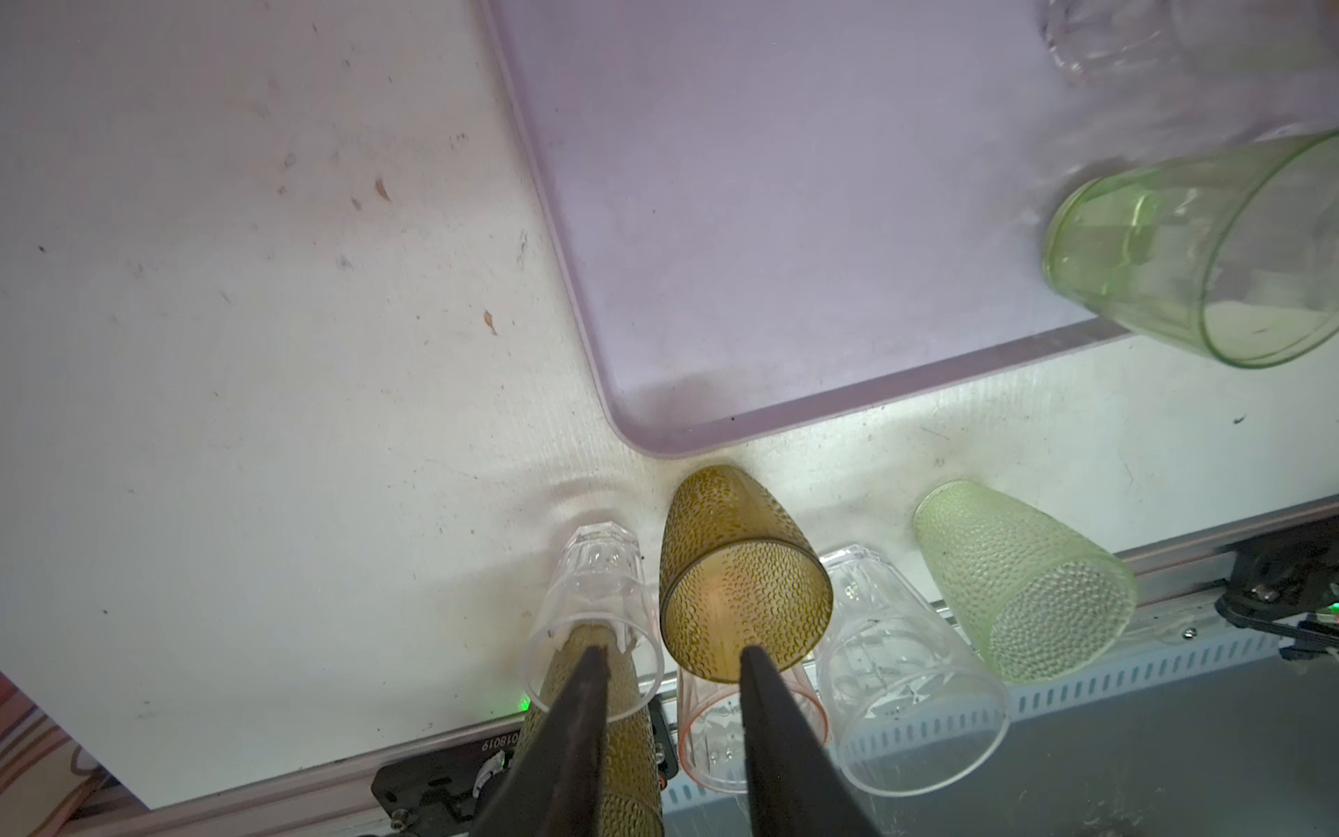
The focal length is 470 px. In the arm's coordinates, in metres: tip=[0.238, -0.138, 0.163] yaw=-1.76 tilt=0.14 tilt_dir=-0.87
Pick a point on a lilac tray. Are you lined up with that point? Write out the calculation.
Lilac tray: at (806, 169)
Spot straight below the gripper: (639, 409)
Gap right in the image ≈ 0.074 m
Gap up in the image ≈ 0.103 m
Image right, in the arm's axes = (cos(yaw), sin(yaw)) = (cos(-1.76), sin(-1.76)) = (-0.188, -0.982)
Image up, in the arm's axes = (-sin(yaw), cos(yaw)) = (0.982, -0.188)
Move = gap right × image right + gap up × image up = 0.074 × (-0.188, -0.982) + 0.103 × (0.982, -0.188) = (0.087, -0.092) m
Goal = tip + move = (0.238, -0.138) + (0.087, -0.092) = (0.325, -0.230) m
Distance to move = √(0.087² + (-0.092)²) = 0.127 m
Lined up (within 0.02 m)? 0.127 ≥ 0.02, so no
